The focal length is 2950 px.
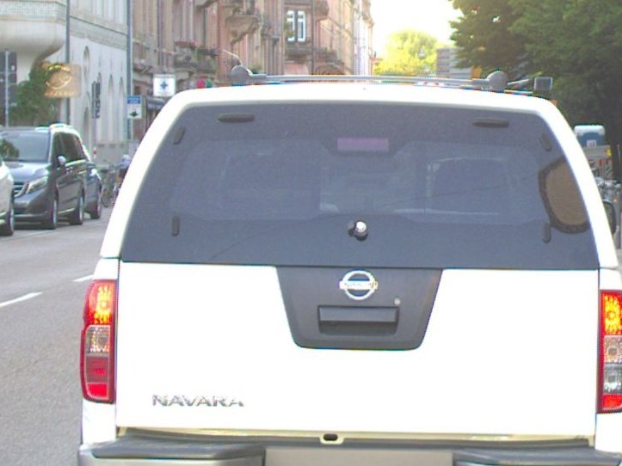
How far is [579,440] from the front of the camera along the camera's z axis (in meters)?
8.81

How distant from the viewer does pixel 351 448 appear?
8.86 meters

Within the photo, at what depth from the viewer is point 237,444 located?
890cm

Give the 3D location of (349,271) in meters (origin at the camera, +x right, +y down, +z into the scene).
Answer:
(0.12, 0.11, 8.82)

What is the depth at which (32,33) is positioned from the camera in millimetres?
75189

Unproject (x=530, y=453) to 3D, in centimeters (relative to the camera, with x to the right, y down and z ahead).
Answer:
(66, 66, 889)

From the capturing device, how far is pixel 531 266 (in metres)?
8.78

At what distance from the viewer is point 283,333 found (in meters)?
8.81

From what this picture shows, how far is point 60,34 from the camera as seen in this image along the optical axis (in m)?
75.8

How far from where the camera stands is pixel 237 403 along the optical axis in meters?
8.84

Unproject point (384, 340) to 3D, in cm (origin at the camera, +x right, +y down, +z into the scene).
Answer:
(22, 32, 886)

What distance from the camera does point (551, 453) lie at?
8.89 metres
